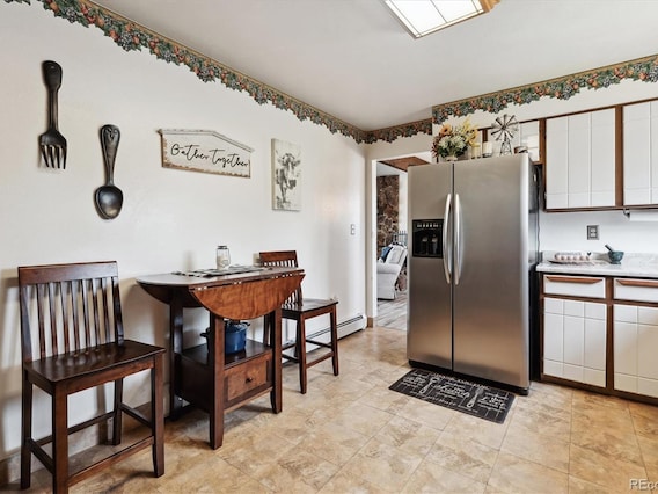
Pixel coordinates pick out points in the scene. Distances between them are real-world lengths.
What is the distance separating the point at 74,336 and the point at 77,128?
105cm

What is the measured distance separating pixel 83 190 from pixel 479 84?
2886 mm

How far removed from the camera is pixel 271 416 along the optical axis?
6.89ft

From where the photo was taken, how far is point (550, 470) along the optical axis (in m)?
1.57

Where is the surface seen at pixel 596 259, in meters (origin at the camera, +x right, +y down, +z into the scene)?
(2.13, 0.10, 2.67)

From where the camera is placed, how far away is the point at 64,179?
171cm

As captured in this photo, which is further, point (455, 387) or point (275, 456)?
point (455, 387)

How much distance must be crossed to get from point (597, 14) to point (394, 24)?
112 centimetres

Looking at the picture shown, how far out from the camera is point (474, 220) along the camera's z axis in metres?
2.46

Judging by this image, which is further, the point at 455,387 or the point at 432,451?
the point at 455,387

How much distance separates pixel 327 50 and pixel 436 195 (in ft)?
4.26

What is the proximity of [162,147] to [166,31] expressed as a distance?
69cm

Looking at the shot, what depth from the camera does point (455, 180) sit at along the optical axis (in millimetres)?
2533

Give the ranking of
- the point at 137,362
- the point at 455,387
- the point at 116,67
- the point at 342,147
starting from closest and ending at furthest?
the point at 137,362
the point at 116,67
the point at 455,387
the point at 342,147

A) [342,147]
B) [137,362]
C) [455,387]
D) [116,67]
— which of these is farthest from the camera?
[342,147]

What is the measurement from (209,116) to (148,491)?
2.15 m

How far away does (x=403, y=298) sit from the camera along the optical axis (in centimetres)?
617

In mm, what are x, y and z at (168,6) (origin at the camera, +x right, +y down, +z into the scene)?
(-855, -1285, 1825)

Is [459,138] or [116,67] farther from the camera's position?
[459,138]

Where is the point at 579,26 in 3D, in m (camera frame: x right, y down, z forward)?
(1.48, -1.30, 1.98)

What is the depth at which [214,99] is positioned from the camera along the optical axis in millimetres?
2399

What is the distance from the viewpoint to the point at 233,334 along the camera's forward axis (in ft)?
6.83

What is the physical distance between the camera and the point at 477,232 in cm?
245
